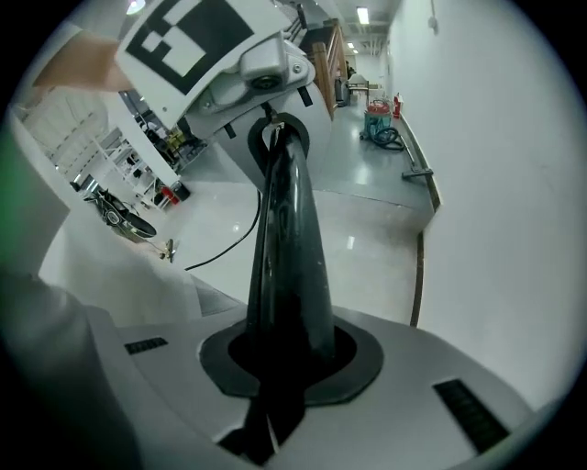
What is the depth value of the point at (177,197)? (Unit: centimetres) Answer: 213.8
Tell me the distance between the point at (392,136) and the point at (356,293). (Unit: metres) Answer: 1.641
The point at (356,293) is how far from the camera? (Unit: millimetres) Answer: 872
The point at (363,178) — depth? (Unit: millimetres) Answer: 1026
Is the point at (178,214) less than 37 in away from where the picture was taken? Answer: No.
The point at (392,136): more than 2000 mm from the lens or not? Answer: No.
